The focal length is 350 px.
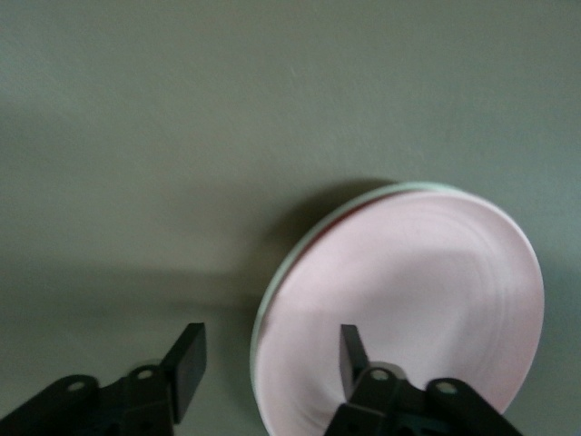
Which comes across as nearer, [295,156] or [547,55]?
[295,156]

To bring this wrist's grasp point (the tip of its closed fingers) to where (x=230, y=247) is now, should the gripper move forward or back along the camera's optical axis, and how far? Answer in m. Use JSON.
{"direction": "forward", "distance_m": 0.033}

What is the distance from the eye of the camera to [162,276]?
19.0 cm

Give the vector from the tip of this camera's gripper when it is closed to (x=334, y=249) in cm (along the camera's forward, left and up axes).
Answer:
(2.9, -3.3, 4.7)

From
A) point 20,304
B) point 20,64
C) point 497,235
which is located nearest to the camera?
point 20,64

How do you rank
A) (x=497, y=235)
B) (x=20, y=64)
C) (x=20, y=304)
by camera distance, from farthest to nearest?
(x=497, y=235) > (x=20, y=304) > (x=20, y=64)

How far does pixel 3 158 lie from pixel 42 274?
0.06 metres

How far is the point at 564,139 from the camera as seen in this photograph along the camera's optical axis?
24.4 cm

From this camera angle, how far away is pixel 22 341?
0.18m

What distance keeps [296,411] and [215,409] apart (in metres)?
0.05

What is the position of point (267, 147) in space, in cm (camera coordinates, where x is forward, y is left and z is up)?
(19.1, 1.4, 4.0)

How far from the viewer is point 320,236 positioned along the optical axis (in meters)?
0.18

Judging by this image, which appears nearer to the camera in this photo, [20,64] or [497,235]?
[20,64]

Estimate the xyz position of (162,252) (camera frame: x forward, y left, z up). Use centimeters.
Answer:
(18.7, 7.0, -1.7)

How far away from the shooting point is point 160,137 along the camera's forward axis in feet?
0.57

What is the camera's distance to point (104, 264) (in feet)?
0.59

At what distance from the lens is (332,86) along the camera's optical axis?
194mm

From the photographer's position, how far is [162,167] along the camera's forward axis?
0.18 meters

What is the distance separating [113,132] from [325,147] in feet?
0.36

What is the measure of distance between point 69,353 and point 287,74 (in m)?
0.19

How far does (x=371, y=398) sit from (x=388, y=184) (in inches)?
5.55

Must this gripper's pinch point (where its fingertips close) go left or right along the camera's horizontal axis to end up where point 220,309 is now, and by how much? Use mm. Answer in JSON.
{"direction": "left", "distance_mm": 32}

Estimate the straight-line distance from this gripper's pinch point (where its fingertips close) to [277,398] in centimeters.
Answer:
5.1

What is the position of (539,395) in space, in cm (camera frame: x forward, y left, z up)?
(29.5, -20.8, -14.7)

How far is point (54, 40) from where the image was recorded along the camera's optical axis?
15.5 cm

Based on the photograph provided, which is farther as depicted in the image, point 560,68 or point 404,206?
point 560,68

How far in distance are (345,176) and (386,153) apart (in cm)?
2.9
